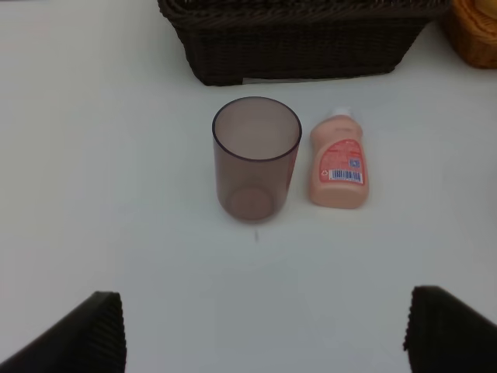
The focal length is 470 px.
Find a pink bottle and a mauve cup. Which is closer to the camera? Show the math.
Pink bottle: at (338, 184), depth ≈ 41.5 cm
Mauve cup: at (256, 130), depth ≈ 37.6 cm
Depths: 37.6 < 41.5
Answer: mauve cup
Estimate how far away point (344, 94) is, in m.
0.531
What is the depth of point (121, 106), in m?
0.500
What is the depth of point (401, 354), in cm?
35.6
